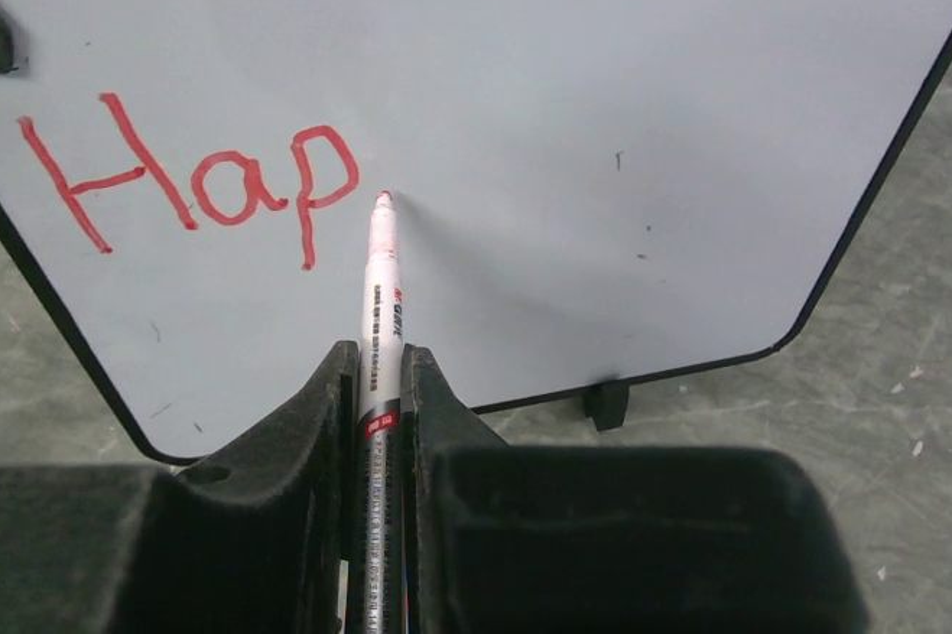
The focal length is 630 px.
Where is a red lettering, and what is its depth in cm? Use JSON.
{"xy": [253, 182], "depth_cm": 19.0}
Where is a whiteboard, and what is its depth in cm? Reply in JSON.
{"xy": [619, 107], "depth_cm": 19.4}
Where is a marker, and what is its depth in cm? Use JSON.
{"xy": [376, 598], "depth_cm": 9.7}
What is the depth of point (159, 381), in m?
0.240
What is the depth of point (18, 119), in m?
0.166
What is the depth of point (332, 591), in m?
0.097
